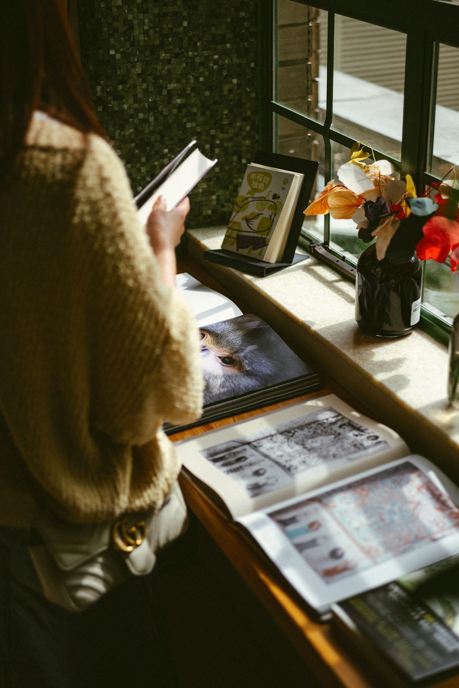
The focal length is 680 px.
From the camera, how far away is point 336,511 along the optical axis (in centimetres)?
99

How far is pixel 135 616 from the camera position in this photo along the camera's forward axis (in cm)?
103

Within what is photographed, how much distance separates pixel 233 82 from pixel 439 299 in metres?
0.85

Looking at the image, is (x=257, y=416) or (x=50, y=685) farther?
(x=257, y=416)

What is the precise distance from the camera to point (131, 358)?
0.78 metres

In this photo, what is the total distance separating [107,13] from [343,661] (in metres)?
1.48

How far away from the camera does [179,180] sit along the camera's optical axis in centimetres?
121

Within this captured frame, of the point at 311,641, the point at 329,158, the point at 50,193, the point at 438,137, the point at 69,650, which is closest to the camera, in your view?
the point at 50,193

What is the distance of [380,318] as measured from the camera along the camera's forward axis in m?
1.29

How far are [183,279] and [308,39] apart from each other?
65 centimetres

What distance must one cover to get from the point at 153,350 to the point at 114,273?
106 millimetres

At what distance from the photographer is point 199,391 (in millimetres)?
851

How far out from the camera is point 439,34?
115 cm

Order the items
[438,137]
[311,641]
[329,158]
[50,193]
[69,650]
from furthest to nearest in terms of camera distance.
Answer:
[329,158] → [438,137] → [69,650] → [311,641] → [50,193]

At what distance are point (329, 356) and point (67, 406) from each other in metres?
0.68

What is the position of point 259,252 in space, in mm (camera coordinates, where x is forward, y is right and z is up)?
(1629, 72, 219)

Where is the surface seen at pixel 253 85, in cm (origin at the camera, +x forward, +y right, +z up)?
(180, 6, 69)

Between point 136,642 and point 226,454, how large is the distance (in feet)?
1.06

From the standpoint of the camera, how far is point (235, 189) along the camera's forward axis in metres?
1.89

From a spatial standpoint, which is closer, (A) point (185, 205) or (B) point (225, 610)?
(A) point (185, 205)

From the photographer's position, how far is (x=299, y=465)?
3.60ft

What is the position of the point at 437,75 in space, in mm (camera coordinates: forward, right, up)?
(1212, 371, 479)

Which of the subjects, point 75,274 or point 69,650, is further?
point 69,650
